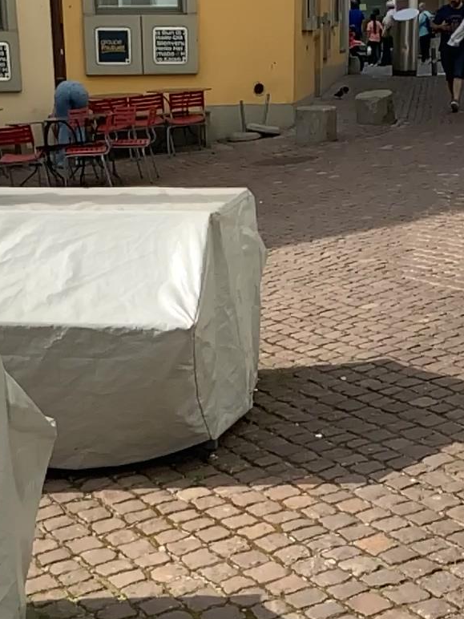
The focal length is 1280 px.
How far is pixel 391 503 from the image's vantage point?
12.9 ft

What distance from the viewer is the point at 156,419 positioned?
14.1ft

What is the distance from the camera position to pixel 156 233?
439cm

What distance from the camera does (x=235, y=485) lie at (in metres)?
4.25

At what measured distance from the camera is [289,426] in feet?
15.5
